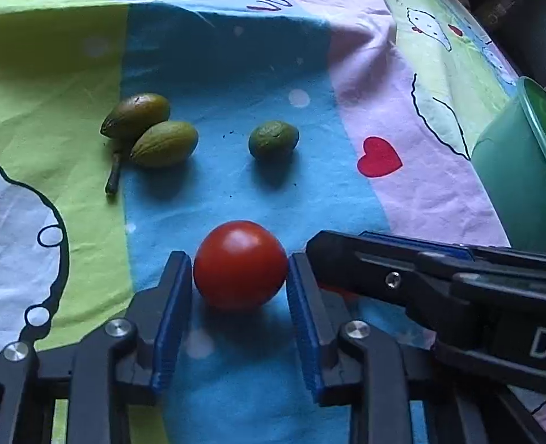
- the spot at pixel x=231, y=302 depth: 4.4 inches
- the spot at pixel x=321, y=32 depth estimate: 7.2 inches
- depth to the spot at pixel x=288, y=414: 4.7 inches
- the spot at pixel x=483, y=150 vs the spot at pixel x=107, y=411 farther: The spot at pixel x=483, y=150
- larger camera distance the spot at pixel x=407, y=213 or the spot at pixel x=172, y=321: The spot at pixel x=407, y=213
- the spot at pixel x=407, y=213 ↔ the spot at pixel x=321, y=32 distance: 4.5 inches
